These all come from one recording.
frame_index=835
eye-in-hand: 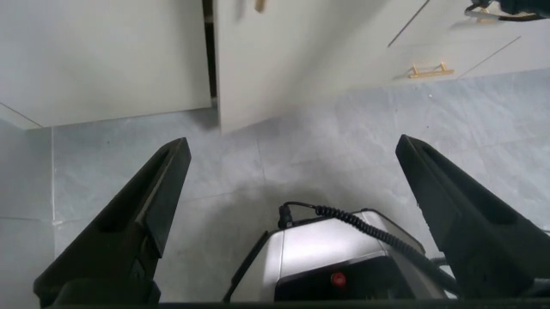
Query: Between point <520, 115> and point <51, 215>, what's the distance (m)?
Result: 1.625
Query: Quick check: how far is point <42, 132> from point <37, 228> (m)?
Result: 0.242
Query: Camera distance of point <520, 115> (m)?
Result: 1.096
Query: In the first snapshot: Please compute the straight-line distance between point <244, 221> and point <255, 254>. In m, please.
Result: 0.248
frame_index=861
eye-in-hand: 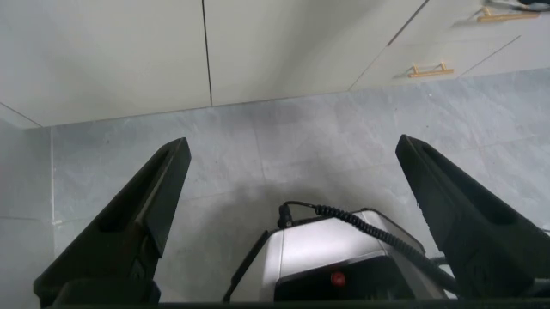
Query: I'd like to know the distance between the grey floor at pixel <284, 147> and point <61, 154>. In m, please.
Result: 0.627
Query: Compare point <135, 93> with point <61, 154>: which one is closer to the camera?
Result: point <135, 93>
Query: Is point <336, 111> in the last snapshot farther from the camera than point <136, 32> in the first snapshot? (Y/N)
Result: Y
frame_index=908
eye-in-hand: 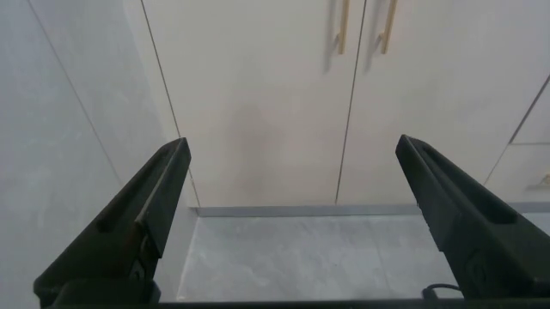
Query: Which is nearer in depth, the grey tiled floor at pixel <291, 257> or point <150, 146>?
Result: point <150, 146>
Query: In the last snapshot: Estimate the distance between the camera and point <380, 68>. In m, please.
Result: 0.560
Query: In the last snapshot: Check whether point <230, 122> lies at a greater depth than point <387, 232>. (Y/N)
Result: N
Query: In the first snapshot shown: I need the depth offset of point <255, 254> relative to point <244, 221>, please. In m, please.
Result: -0.243
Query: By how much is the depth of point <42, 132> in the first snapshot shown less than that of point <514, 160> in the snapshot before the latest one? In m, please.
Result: 0.316
